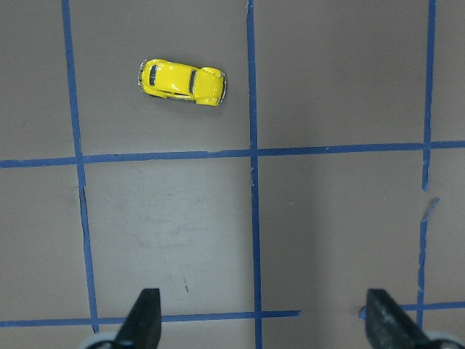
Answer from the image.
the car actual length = 0.115 m.
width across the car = 0.044 m.
